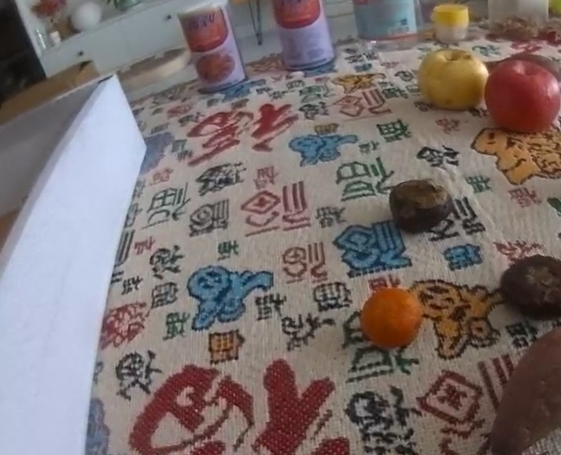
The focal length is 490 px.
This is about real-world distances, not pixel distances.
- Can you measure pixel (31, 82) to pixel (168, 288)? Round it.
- ~317 cm
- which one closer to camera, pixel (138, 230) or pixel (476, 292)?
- Pixel (476, 292) sits closer.
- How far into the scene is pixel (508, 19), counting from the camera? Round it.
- Roughly 57 cm.
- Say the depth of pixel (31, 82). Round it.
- 285 cm or so.
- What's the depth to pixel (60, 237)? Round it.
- It's roughly 30 cm from the lens.
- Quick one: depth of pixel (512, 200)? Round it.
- I'd estimate 31 cm.
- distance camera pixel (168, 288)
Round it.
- Maybe 33 cm.
